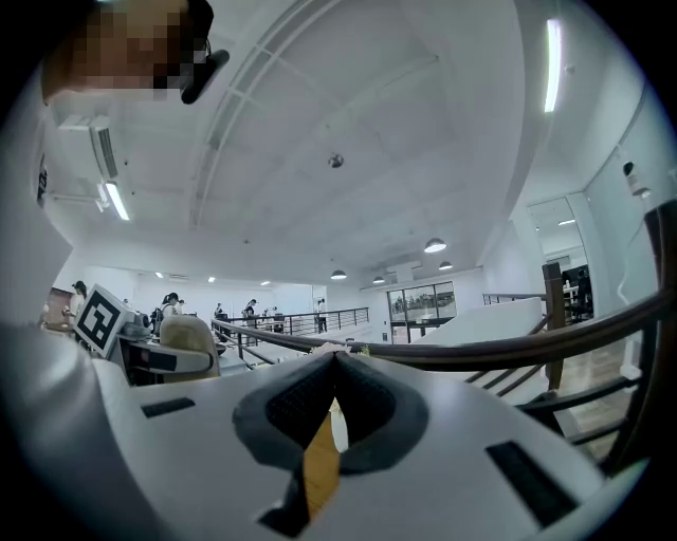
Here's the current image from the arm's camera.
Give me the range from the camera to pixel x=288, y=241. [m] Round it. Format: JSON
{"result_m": 4.4}
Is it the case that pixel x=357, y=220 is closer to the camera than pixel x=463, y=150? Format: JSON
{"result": false}
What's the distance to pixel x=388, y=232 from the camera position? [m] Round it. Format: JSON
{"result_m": 4.3}
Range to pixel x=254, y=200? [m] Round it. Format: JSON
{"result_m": 2.9}
